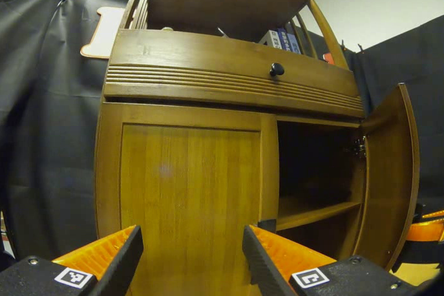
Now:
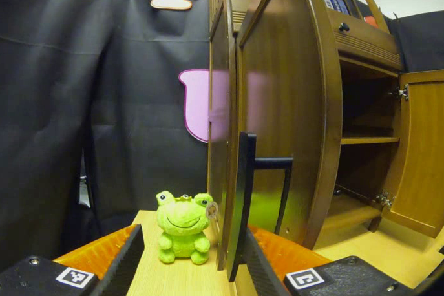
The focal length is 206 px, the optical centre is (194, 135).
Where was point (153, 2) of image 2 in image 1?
[83, 49]
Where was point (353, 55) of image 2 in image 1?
[290, 111]
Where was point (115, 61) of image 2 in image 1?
[34, 118]
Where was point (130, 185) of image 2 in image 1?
[51, 247]
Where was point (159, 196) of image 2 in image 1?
hidden
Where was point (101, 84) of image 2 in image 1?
[17, 141]
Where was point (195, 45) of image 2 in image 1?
hidden
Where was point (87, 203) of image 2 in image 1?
[12, 258]
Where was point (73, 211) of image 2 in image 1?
out of view
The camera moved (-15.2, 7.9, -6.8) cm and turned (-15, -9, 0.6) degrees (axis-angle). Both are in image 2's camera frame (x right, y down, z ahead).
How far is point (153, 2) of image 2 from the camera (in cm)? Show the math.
In image 1: (83, 49)
Lens distortion: too large to triangulate
Estimated depth ≈ 62.3 cm
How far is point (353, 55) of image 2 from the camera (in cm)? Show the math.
In image 1: (290, 111)
Lens distortion: too large to triangulate
Estimated depth ≈ 32.4 cm
